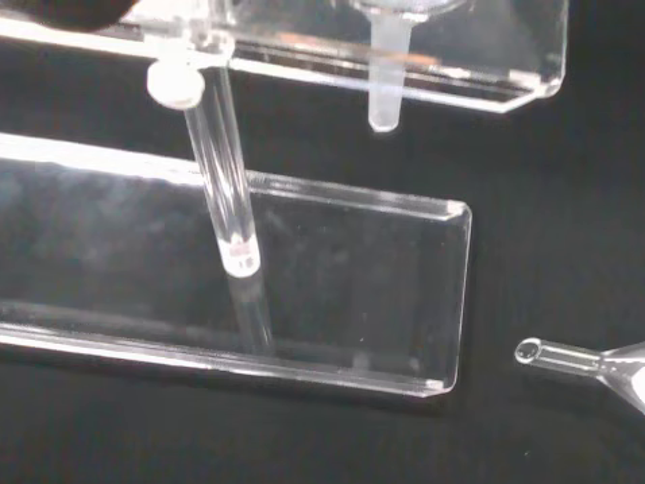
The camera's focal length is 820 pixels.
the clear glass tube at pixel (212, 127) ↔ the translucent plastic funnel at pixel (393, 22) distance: 3.7 inches.
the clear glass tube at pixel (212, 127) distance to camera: 10.5 inches.
